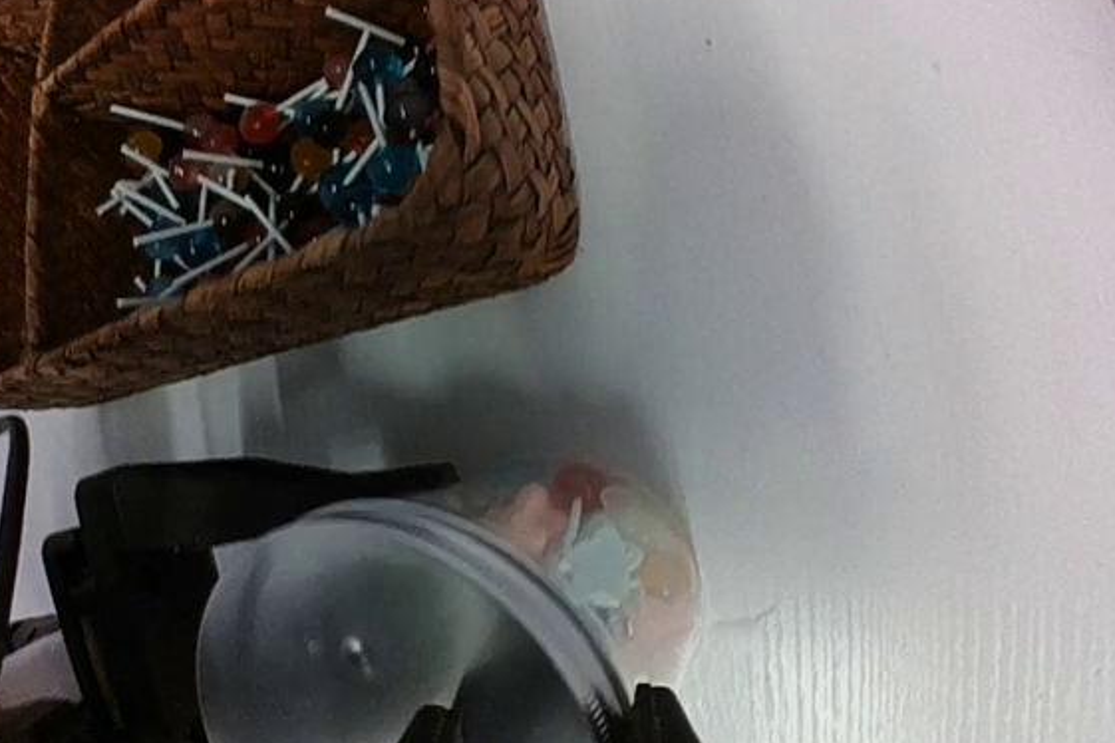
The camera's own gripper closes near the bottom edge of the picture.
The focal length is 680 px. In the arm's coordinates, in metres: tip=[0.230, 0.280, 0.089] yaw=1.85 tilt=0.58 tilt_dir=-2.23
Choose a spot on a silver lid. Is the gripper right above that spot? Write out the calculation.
Silver lid: pixel (374, 686)
Where the gripper would land: (524, 734)
Error right in the picture ≈ -0.026 m
Error up in the picture ≈ 0.003 m
Picture right, in the arm's axes = (cos(yaw), sin(yaw)) = (cos(1.85), sin(1.85)) = (-0.276, 0.961)
Picture up, in the arm's axes = (-sin(yaw), cos(yaw)) = (-0.961, -0.276)
Move = error right × picture right + error up × picture up = -0.026 × (-0.276, 0.961) + 0.003 × (-0.961, -0.276) = (0.004, -0.026) m
Goal = tip + move = (0.230, 0.280) + (0.004, -0.026) = (0.234, 0.254) m
Length of the move = √(0.004² + (-0.026)²) = 0.026 m
Lined up (within 0.02 m)? 0.026 ≥ 0.02, so no
